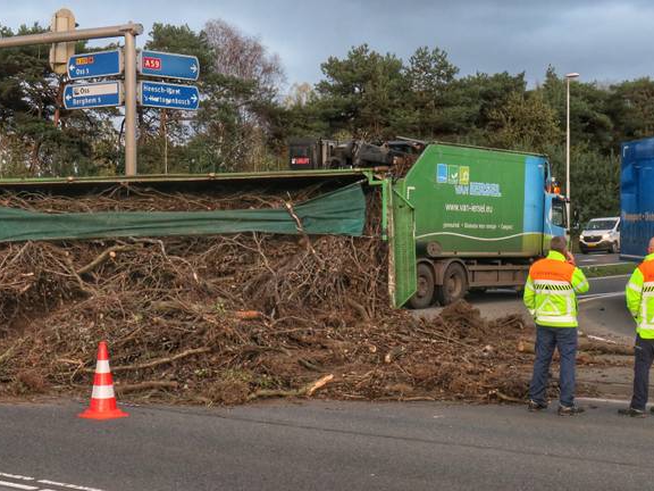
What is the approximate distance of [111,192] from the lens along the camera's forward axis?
13.8m

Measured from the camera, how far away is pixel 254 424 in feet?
28.5

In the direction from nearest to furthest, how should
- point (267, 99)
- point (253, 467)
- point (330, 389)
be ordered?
1. point (253, 467)
2. point (330, 389)
3. point (267, 99)

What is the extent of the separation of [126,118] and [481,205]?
7.52 meters

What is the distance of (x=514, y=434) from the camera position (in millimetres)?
8309

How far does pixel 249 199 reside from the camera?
529 inches

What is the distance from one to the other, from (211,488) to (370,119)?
48.4 metres

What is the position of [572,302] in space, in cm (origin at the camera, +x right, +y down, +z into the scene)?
(235, 55, 927)

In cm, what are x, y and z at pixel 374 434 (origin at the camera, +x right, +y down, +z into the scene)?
(40, 162, 827)

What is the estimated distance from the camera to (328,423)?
8766mm

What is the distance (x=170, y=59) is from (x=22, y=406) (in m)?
11.0

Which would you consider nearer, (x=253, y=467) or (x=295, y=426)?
(x=253, y=467)

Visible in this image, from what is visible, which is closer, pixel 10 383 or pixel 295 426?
pixel 295 426

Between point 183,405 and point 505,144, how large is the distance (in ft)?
149

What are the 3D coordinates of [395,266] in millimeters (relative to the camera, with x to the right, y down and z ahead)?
(926, 283, 13035)

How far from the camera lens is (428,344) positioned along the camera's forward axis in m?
11.6

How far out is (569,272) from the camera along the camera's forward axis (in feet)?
30.5

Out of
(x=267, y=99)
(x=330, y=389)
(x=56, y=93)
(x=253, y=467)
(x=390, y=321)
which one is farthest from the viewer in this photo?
(x=267, y=99)

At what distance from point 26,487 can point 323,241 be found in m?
6.81

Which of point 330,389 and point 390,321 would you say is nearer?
point 330,389

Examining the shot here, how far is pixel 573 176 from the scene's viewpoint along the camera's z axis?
5671cm

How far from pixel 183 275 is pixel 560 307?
5.02 metres

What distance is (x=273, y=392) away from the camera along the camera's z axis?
996 centimetres
